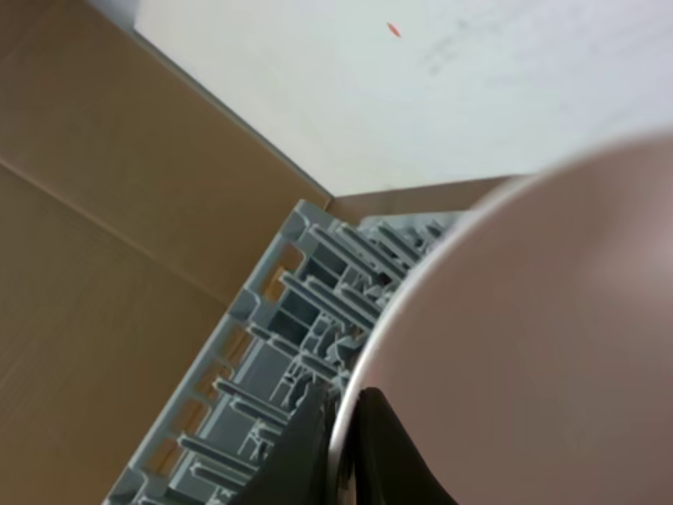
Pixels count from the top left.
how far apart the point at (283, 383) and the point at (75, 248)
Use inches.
12.0
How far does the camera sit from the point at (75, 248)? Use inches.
21.3
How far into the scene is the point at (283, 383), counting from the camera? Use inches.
17.9
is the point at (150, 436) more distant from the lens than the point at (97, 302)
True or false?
False
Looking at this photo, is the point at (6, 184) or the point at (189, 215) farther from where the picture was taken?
point at (189, 215)
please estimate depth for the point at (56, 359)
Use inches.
21.2
